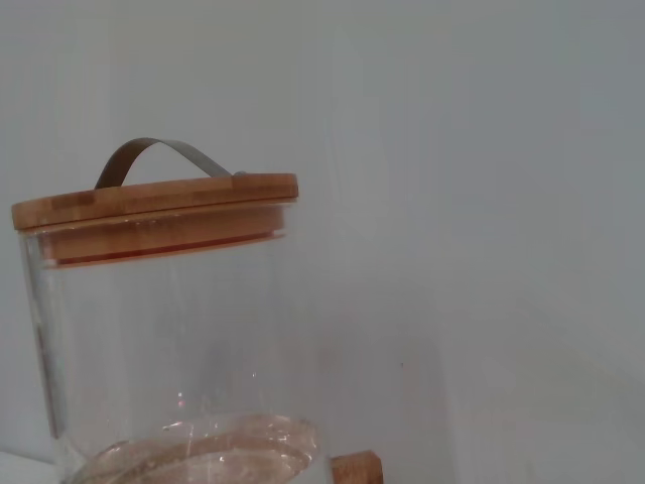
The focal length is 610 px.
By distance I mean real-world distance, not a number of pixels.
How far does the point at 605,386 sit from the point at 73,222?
1.087 feet

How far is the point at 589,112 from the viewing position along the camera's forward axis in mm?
376

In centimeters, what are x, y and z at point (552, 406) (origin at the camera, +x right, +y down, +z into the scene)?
(15.0, 10.9, 41.2)

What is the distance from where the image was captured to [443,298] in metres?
0.435

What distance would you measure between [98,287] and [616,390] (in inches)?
12.87

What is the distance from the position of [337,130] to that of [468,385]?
21.0 centimetres

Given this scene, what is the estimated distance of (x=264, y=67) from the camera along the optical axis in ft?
1.598

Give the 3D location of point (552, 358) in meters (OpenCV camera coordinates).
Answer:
(0.148, 0.076, 0.407)

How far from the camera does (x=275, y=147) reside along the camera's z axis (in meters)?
0.490

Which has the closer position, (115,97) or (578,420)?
(578,420)

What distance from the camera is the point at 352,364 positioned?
480 mm

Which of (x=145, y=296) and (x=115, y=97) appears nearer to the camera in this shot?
(x=145, y=296)

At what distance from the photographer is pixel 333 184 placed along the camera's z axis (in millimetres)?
466

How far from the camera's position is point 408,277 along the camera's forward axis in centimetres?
44.6

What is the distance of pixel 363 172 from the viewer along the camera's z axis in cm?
45.2

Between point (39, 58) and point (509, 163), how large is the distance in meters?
0.497

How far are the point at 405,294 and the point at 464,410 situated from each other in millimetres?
93

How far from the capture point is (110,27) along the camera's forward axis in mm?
576

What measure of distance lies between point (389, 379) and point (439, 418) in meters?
0.046

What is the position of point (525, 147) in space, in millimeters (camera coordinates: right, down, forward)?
(126, -62, 395)
